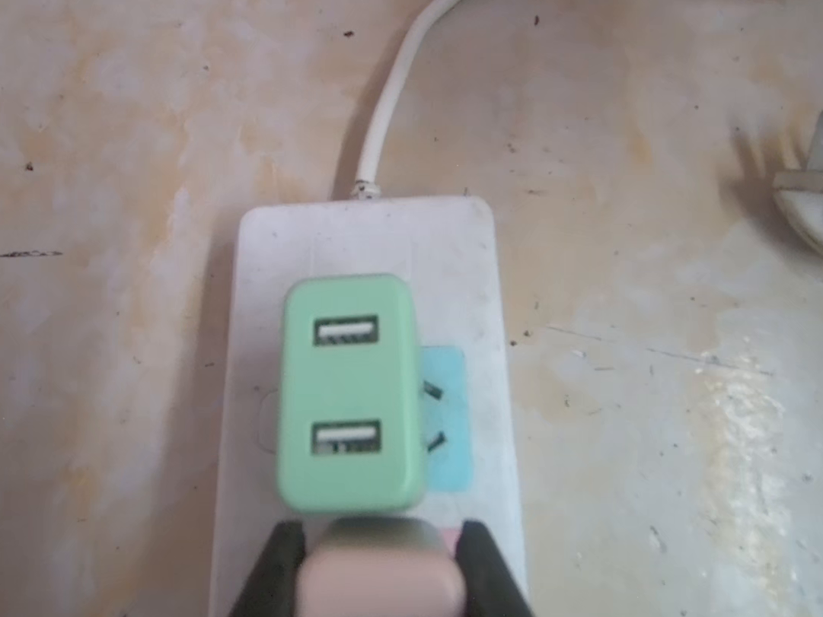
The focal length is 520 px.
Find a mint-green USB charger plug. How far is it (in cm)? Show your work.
Position in the image: (351, 448)
Endpoints: (280, 394), (419, 394)
Apparent size = 419 − 280 = 139 px
Actual size ≈ 2.5 cm
Distance = focal length × actual size ÷ apparent size = 520 × 2.5 ÷ 139 = 9.4 cm
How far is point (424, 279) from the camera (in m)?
0.145
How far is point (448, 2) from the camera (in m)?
0.208
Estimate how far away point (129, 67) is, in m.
0.216
